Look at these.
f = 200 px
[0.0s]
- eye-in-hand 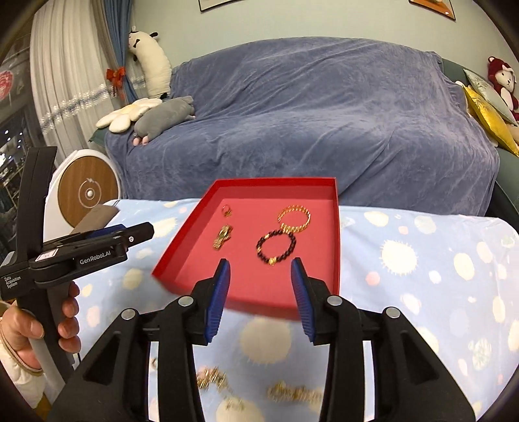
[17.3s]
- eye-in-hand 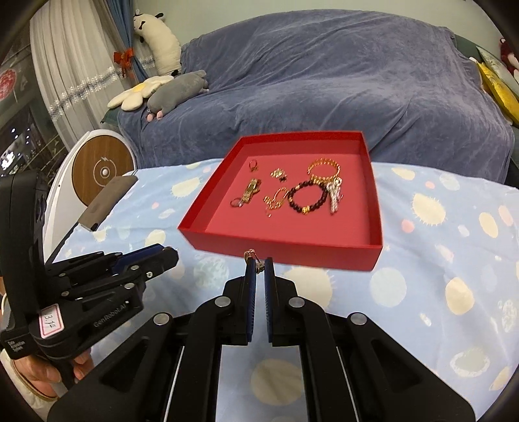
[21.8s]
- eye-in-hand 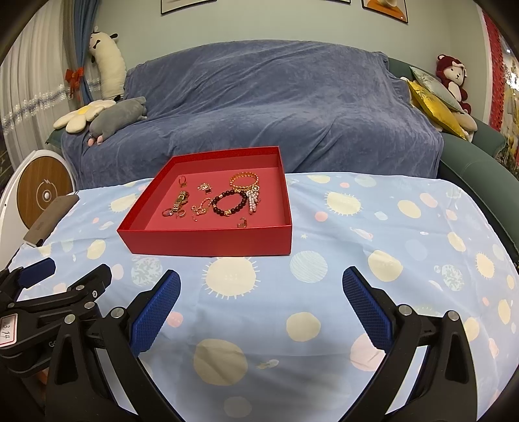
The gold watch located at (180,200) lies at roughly 34 cm from the camera.
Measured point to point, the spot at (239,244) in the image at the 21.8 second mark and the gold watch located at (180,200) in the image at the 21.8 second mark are 17 cm apart.
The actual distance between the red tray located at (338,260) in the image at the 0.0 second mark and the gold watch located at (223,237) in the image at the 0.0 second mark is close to 19 cm.
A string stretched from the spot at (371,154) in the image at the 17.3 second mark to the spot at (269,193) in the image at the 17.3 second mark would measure 55 cm.
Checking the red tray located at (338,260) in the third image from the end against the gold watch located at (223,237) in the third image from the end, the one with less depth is the red tray.
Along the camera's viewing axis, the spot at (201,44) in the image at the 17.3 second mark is 107 cm out.
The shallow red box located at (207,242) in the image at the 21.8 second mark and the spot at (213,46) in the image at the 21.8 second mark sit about 148 cm from each other.
